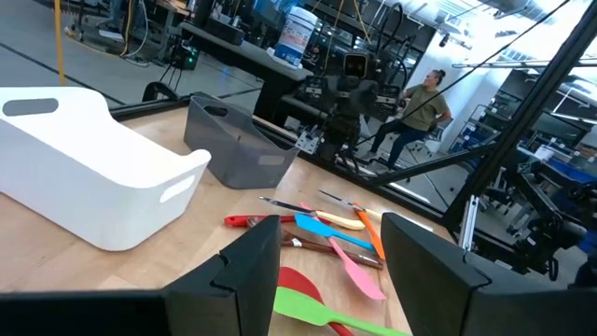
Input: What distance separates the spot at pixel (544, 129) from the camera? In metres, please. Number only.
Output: 3.924
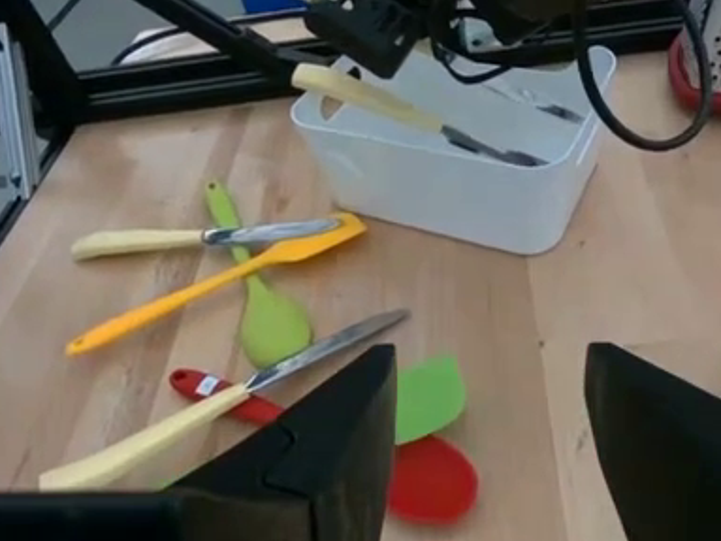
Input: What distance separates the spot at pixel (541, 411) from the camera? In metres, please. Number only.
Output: 0.322
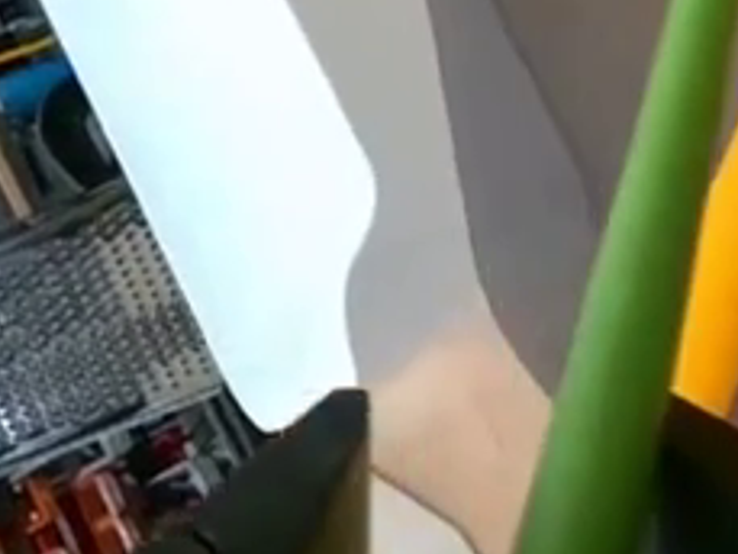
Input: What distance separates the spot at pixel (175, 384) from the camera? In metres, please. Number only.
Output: 0.593
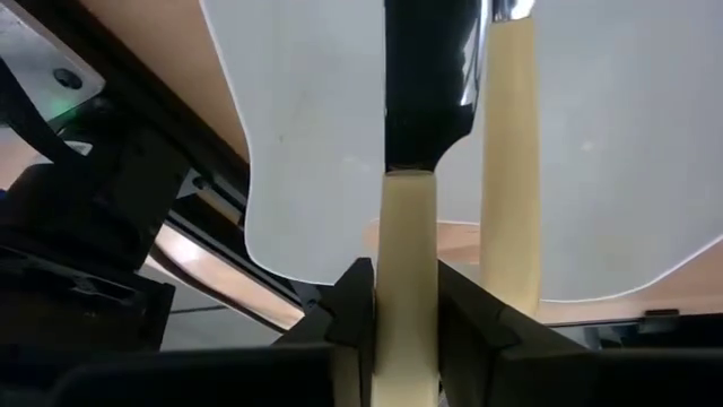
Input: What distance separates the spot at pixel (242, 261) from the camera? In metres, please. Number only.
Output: 0.276
